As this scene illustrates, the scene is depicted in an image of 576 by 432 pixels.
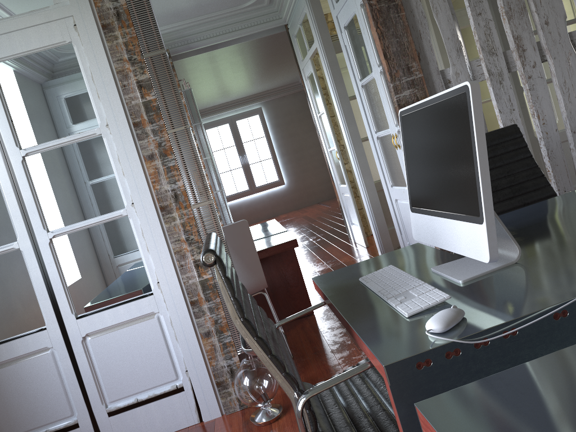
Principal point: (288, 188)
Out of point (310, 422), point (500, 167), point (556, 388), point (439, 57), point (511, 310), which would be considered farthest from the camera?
point (439, 57)

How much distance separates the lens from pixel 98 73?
2.50 metres

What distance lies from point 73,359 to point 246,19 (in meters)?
4.48

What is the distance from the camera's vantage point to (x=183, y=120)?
252 cm

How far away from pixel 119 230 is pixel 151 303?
408 mm

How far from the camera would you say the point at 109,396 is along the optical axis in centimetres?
256

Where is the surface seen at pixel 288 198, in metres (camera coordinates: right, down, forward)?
(0.02, 0.25, 12.37)

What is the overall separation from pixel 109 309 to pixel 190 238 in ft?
1.78

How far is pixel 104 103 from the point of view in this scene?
2.51m

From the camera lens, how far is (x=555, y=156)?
8.93 feet

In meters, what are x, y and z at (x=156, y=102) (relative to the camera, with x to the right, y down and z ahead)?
(-0.67, -0.43, 2.53)

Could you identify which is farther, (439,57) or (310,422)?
(439,57)

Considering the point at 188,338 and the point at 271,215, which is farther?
the point at 271,215

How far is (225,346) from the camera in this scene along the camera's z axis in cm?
258

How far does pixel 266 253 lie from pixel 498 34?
2.70 m

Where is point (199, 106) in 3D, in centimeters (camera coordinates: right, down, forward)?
(-203, -187, 1142)

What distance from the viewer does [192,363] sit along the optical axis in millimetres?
2577

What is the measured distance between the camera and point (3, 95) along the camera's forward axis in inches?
97.6

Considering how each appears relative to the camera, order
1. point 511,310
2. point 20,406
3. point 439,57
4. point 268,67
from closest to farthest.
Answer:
point 511,310
point 20,406
point 439,57
point 268,67

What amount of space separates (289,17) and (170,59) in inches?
57.9

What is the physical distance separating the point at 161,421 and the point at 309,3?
3.83 metres

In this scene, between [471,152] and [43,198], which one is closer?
[471,152]

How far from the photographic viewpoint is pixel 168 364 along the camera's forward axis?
259 centimetres
